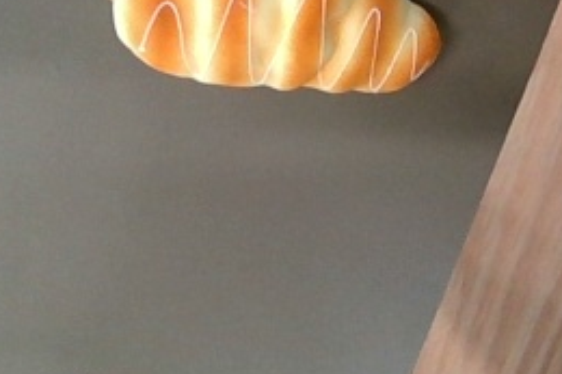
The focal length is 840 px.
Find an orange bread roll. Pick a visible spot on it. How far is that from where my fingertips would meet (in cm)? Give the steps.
Where the fingertips would meet: at (329, 354), depth ≈ 16.3 cm
Orange bread roll: at (277, 16), depth ≈ 32.1 cm
Forward = object depth - fingertip depth = 32.1 - 16.3 = 15.8 cm
Right of the fingertips ≈ -3.1 cm
Down from the fingertips ≈ -7.9 cm
Total distance = √(forward² + right² + down²) = √(15.8² + (-3.1)² + (-7.9)²) = 17.9 cm
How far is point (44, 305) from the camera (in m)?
0.389
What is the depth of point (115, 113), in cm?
35.9
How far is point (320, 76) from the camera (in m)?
0.344
